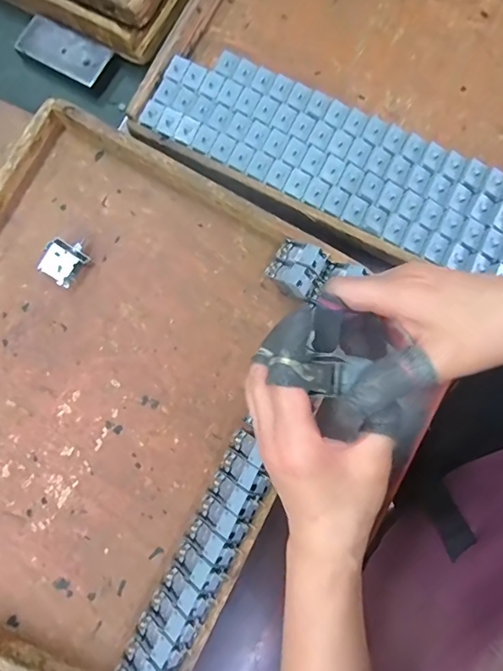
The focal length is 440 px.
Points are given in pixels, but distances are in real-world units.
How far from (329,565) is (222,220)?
0.35 metres

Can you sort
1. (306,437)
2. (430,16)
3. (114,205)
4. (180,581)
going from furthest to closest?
(430,16) > (114,205) > (180,581) > (306,437)

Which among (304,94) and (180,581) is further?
(304,94)

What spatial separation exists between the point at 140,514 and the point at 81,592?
0.09 metres

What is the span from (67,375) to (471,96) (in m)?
0.55

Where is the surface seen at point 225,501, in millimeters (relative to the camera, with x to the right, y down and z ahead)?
(-25, 159, 418)

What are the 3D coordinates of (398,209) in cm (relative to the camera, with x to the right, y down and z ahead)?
(15.9, -13.6, 47.4)

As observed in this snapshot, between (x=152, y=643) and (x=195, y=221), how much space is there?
41.6 cm

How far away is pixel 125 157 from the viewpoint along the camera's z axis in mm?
464

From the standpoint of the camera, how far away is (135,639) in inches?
16.25

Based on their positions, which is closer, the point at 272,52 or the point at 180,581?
the point at 180,581

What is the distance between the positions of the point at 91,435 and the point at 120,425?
0.103 ft

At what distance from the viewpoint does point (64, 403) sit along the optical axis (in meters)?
0.45

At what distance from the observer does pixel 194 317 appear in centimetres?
47.4

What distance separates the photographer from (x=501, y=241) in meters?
0.47

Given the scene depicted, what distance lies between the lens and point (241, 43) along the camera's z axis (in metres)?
0.53

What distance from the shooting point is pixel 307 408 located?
262mm

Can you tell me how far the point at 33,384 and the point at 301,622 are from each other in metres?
0.34

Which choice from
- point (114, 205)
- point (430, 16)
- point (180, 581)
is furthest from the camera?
point (430, 16)

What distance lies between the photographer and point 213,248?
478mm

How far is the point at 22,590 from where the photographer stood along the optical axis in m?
0.43

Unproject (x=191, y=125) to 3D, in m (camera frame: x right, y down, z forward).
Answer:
(-0.068, -0.236, 0.491)

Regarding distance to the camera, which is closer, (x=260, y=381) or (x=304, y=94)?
(x=260, y=381)
